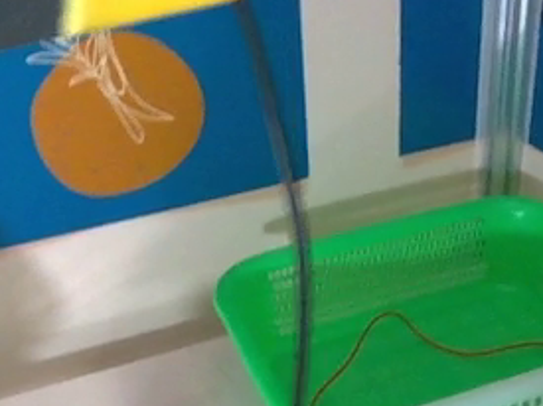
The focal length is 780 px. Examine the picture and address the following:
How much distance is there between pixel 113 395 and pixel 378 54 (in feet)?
1.408

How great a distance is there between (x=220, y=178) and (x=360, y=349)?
0.725 ft

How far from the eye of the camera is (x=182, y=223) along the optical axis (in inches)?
31.54

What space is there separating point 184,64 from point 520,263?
40.8 cm

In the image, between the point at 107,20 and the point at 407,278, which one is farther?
the point at 407,278

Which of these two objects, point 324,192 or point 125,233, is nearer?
point 125,233

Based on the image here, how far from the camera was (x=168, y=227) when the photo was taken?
796 millimetres

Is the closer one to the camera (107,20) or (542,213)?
(107,20)

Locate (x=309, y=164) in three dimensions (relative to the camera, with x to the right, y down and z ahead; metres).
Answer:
(0.039, -0.041, 0.826)

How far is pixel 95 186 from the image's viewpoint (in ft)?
2.450

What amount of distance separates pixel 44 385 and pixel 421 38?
537 mm

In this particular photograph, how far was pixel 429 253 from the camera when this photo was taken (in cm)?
80.7

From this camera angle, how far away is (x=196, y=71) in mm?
734

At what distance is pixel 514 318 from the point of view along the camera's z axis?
0.794m

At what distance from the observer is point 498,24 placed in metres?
0.819

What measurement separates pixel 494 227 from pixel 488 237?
0.012m

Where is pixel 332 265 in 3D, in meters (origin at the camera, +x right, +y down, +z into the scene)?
(0.060, 0.061, 0.772)

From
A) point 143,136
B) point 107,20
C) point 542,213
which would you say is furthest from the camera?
point 542,213

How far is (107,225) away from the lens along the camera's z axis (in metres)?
0.771

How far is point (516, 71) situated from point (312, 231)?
0.919ft

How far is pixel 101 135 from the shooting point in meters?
0.727

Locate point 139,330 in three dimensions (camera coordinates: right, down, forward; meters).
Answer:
(-0.143, 0.137, 0.838)

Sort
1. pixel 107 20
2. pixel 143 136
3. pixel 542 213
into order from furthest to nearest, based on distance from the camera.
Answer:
pixel 542 213, pixel 143 136, pixel 107 20
